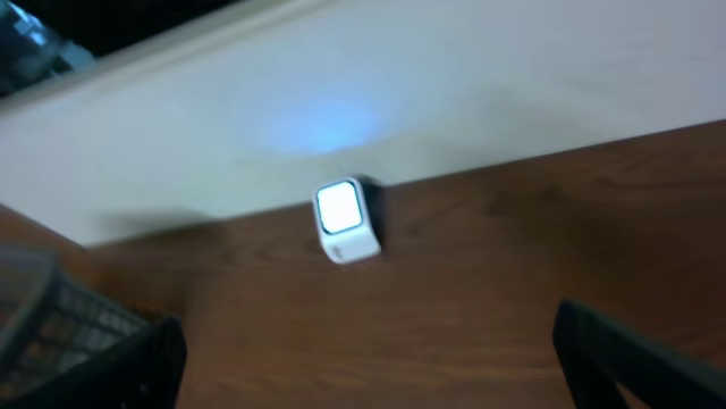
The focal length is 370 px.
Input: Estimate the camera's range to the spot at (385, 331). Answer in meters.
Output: 0.554m.
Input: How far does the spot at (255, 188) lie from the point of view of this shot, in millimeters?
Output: 739mm.
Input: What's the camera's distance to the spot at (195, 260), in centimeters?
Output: 79.3cm.
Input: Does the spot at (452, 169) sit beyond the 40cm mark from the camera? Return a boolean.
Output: True
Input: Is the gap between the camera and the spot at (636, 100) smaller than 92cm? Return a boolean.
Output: True
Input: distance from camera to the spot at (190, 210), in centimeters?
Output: 81.7cm.
